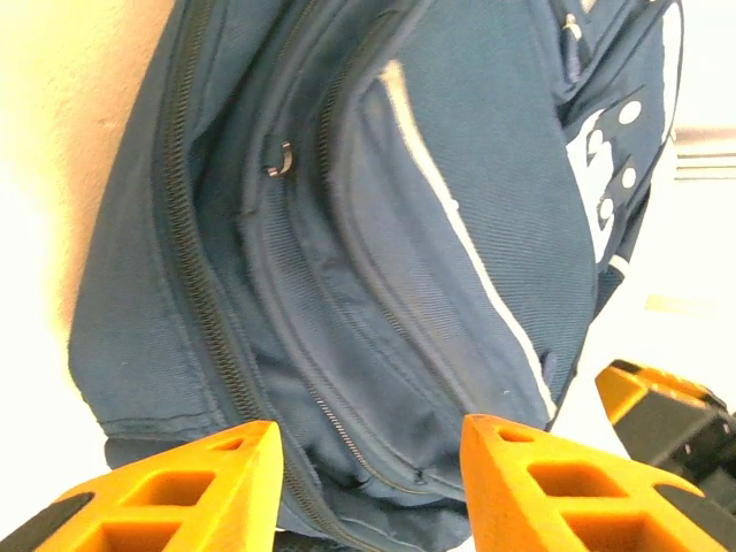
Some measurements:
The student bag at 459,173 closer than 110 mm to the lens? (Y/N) N.
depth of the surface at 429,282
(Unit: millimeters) 163 mm.
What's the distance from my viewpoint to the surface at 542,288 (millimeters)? 252 mm.
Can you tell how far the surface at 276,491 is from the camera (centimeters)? 9.1 cm.
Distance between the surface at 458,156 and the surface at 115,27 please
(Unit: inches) 5.3 in.
